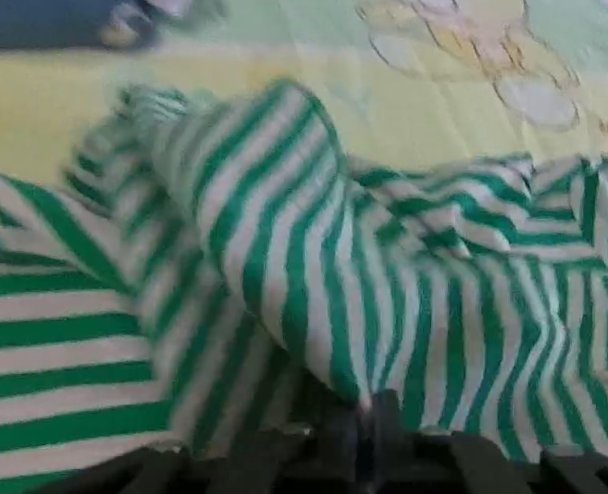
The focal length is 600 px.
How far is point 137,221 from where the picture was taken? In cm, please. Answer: Approximately 21.7 cm
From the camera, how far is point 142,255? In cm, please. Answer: Approximately 21.3 cm
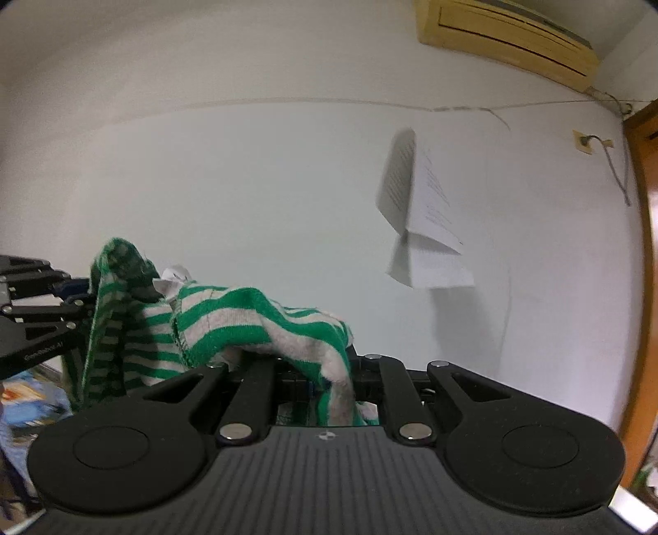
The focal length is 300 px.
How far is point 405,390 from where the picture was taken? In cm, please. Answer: Approximately 7.6 cm
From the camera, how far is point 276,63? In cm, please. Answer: Approximately 80.7 cm
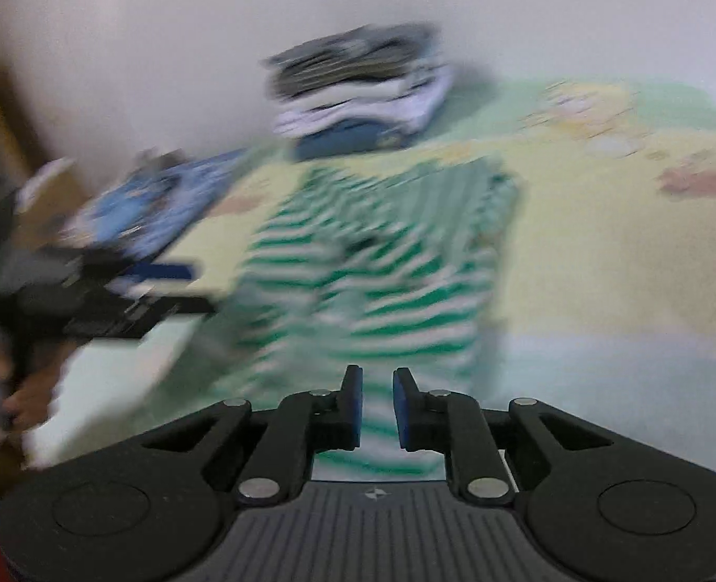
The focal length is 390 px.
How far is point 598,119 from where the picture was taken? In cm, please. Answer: Approximately 39.7 cm
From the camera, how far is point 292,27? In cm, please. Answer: Approximately 63.9 cm
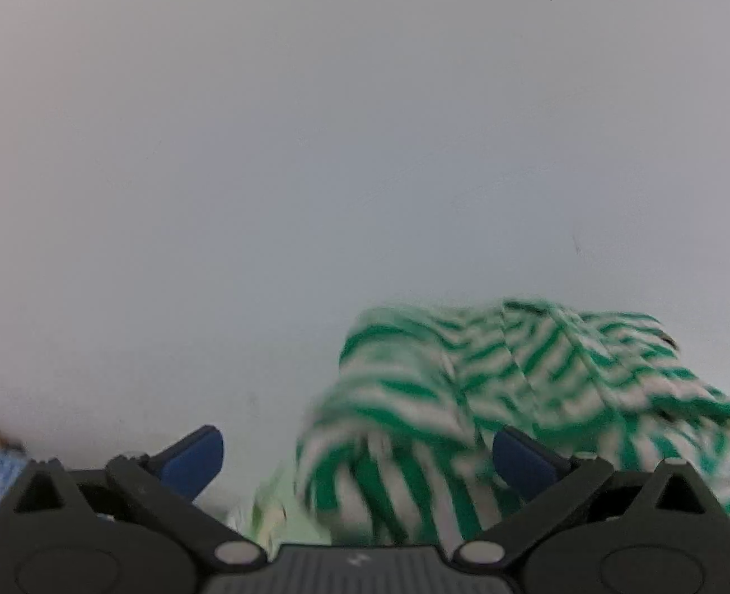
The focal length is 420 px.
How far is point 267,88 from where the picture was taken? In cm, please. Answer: Approximately 31.3 cm
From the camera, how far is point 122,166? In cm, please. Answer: Approximately 34.4 cm
